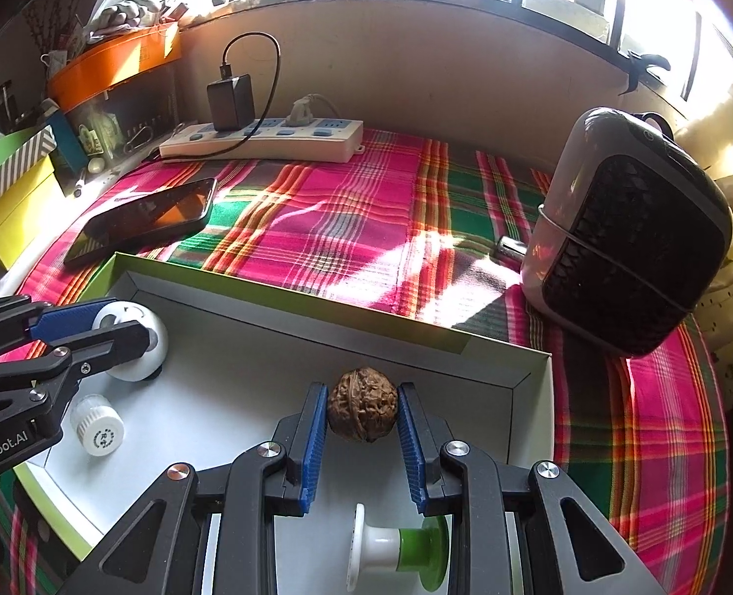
Which one is less deep in the scene, the wrinkled brown walnut near [362, 404] or pixel [296, 258]? Return JSON.
=> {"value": "wrinkled brown walnut near [362, 404]"}
How far off is pixel [148, 443] from whoever took this picture, in cm? Return JSON.
=> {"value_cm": 10.5}
In this picture, how far from the camera is pixel [375, 325], in cm? Return JSON.
=> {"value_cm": 12.3}
checking depth order, pixel [443, 141] or pixel [388, 213] nearer the camera? Return JSON.
=> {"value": "pixel [388, 213]"}
Pick the farther one: pixel [485, 305] or pixel [482, 376]. Return JSON.
=> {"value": "pixel [485, 305]"}
how far pixel [375, 325] from the wrinkled brown walnut near [362, 404]
Answer in cm. Return JSON.
=> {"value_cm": 3.4}
